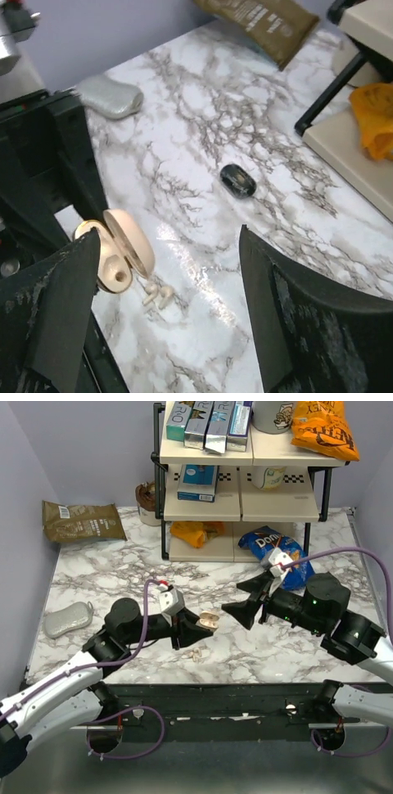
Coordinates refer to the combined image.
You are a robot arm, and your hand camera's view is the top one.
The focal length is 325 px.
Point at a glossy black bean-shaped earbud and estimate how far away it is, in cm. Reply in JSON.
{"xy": [238, 180], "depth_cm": 51.3}
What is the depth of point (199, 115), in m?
0.63
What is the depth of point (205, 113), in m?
0.63
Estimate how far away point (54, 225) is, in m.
0.21
